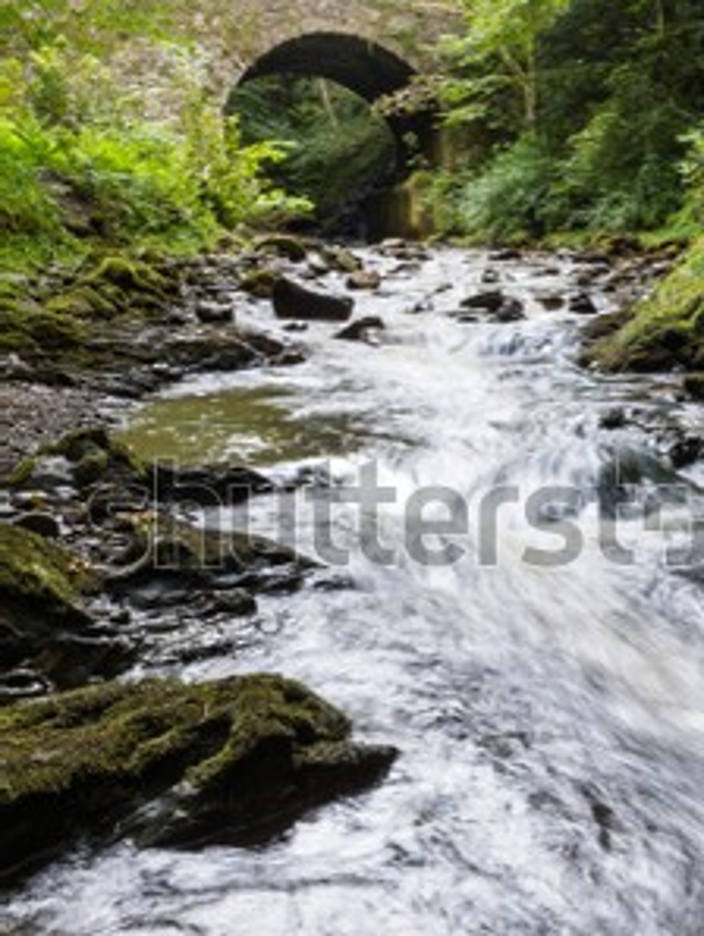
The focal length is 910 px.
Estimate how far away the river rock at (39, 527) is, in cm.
366.6
